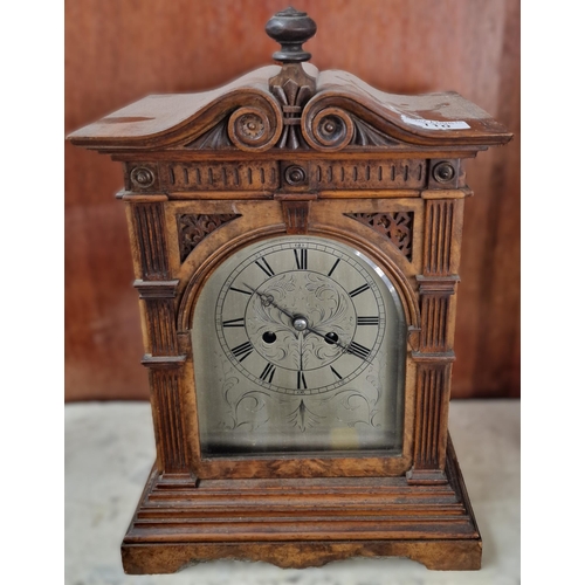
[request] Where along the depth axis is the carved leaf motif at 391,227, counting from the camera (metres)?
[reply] about 0.878 metres
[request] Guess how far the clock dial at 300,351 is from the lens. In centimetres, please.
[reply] about 92.8 centimetres
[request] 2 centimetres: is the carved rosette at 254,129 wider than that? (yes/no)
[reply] yes
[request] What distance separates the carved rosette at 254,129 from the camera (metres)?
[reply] about 0.837 metres
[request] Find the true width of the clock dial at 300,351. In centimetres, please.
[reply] about 17.6 centimetres
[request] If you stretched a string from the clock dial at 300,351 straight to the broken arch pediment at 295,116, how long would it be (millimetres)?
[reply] about 203 millimetres
